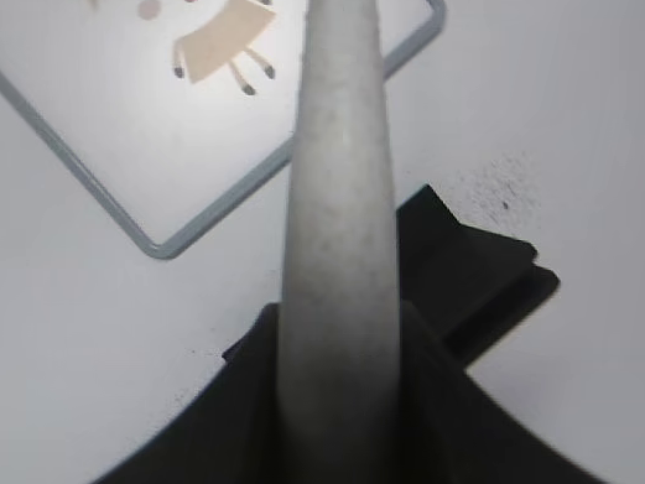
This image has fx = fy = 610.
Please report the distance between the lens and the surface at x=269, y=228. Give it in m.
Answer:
0.355 meters
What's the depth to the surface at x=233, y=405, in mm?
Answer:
84 millimeters
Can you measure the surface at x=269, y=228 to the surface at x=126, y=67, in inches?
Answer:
4.6 inches
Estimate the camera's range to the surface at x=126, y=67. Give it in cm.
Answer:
33.8 centimeters
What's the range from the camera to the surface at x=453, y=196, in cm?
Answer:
35.4 centimeters
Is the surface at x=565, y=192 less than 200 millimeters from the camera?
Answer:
no
